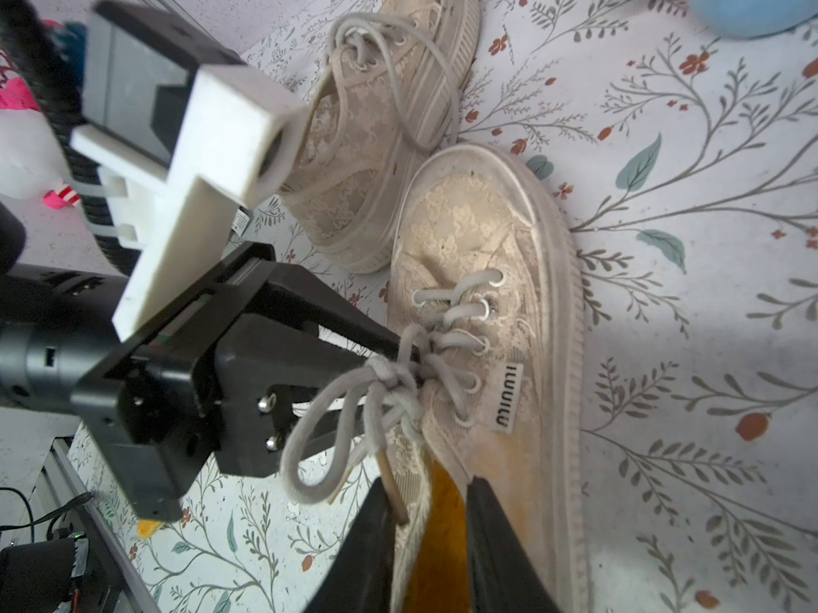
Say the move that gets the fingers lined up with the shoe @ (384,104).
Left 33 mm, up 95 mm
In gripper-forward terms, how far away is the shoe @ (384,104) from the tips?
201 mm
